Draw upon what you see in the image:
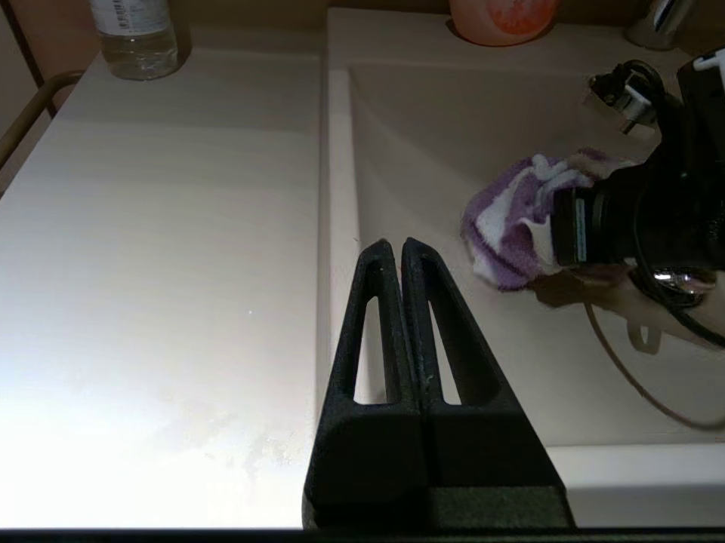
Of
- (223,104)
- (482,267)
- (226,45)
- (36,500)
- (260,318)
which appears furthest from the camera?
(226,45)

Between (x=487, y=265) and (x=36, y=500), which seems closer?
(x=36, y=500)

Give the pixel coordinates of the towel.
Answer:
(519,219)

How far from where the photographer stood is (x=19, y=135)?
0.425 meters

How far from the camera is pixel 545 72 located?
0.412 meters

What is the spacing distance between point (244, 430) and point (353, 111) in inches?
8.94

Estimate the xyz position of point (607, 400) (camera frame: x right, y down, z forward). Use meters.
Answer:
(0.171, 0.091, 0.341)

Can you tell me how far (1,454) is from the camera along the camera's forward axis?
22.8cm

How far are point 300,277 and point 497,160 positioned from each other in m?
0.235

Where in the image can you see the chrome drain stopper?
(680, 280)

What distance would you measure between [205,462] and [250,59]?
0.413 meters

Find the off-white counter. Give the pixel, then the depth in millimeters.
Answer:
[134,264], 313 millimeters

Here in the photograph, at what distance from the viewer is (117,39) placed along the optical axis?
1.381 feet

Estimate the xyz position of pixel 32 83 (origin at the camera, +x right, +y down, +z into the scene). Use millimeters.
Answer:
(-368, -210, 534)

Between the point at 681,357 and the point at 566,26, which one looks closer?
the point at 681,357

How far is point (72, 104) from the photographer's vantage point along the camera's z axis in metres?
0.419

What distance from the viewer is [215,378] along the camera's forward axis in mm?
264

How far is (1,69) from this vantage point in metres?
0.521

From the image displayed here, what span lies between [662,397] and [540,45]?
0.312 m

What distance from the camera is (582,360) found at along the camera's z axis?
0.363 m
